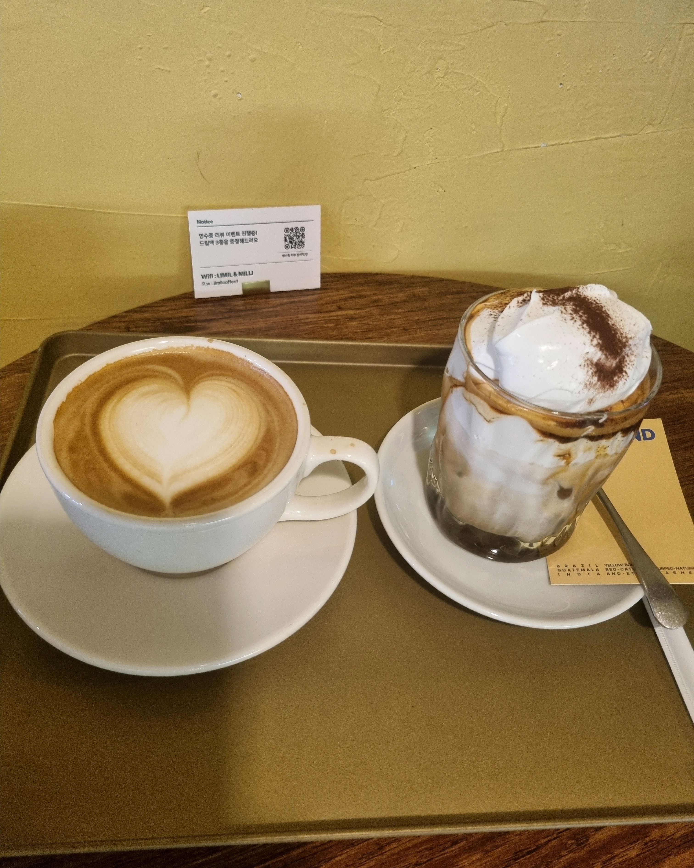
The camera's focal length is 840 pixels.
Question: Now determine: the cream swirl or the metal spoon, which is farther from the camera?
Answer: The metal spoon, I'd say.

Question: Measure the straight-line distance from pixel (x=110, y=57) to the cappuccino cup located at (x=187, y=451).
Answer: Estimated: 21.7 cm.

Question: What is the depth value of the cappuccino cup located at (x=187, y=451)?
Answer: Depth: 32.0 cm.

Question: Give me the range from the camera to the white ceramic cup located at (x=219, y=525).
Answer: I'd estimate 29.2 cm.

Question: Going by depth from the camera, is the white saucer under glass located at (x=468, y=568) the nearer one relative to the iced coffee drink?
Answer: no

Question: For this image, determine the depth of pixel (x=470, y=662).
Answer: The depth is 33.8 cm.

